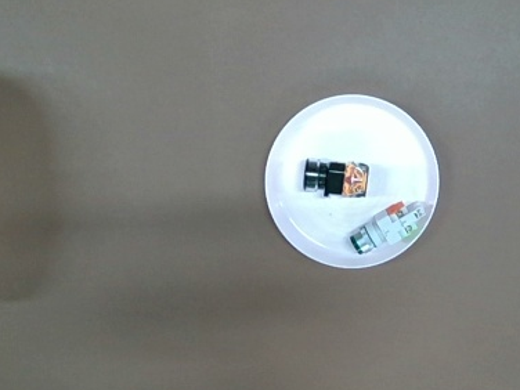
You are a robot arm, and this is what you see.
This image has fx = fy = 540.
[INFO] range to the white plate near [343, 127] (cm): 56.7
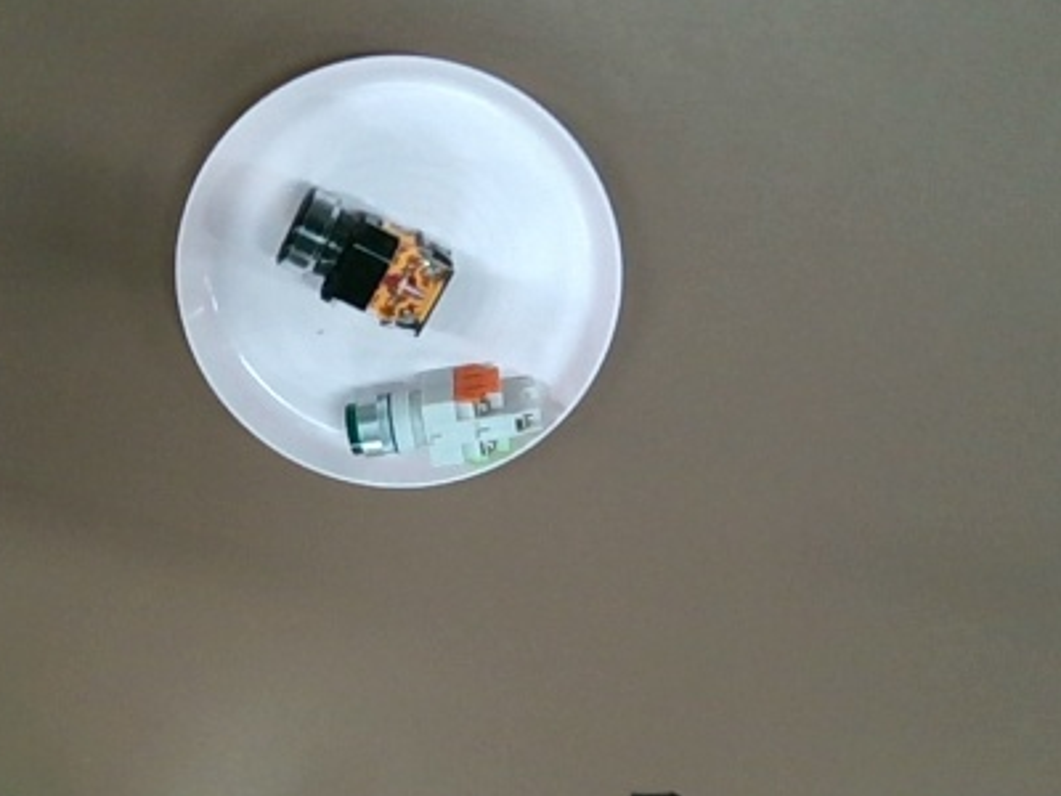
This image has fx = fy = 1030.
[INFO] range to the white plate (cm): 40.9
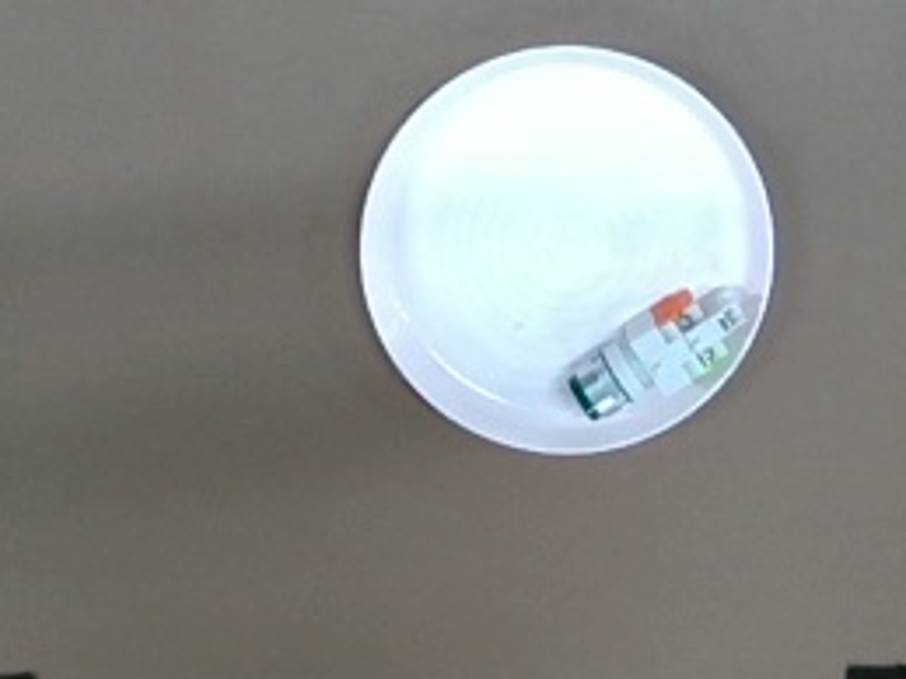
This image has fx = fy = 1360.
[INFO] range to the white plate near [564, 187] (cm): 61.3
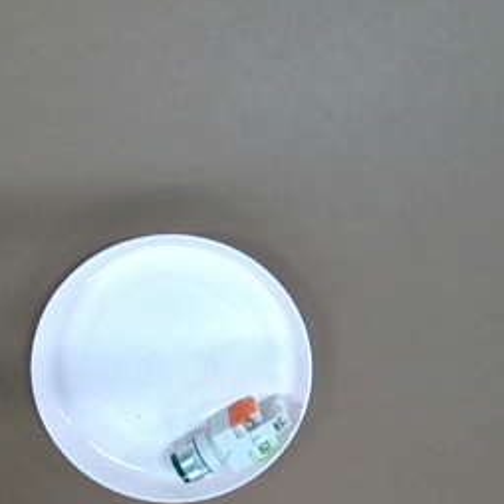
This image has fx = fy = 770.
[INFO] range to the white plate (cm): 50.8
